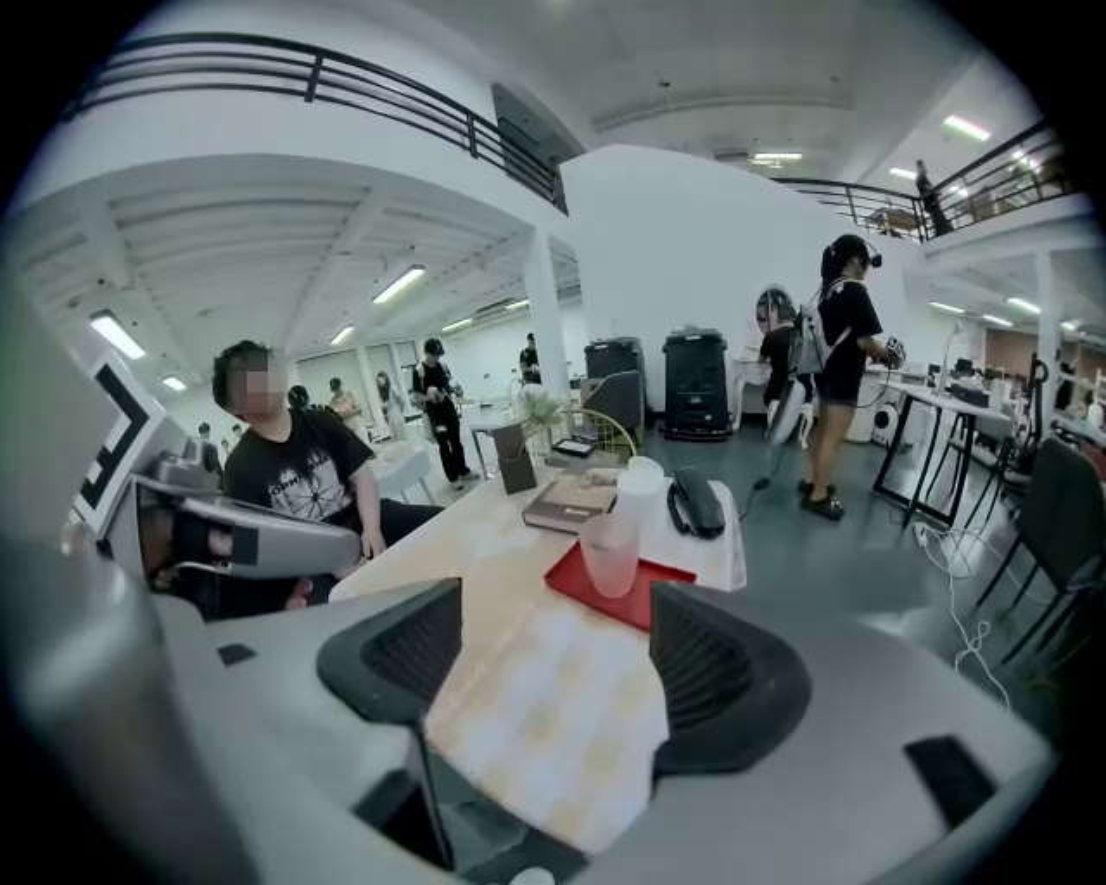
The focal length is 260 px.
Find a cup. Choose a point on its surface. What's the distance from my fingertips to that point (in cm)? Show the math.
Where the fingertips would meet: pixel (538, 571), depth ≈ 10.7 cm
Cup: pixel (609, 553), depth ≈ 29.7 cm
Ahead = object depth − fingertip depth = 29.7 − 10.7 = 19.0 cm
Right of the fingertips ≈ 7.2 cm
Down from the fingertips ≈ 7.3 cm
Total distance = √(ahead² + right² + down²) = √(19.0² + 7.2² + 7.3²) = 21.6 cm
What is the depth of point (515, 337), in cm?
482.9
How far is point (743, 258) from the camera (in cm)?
208.7
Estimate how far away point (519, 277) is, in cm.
397.5
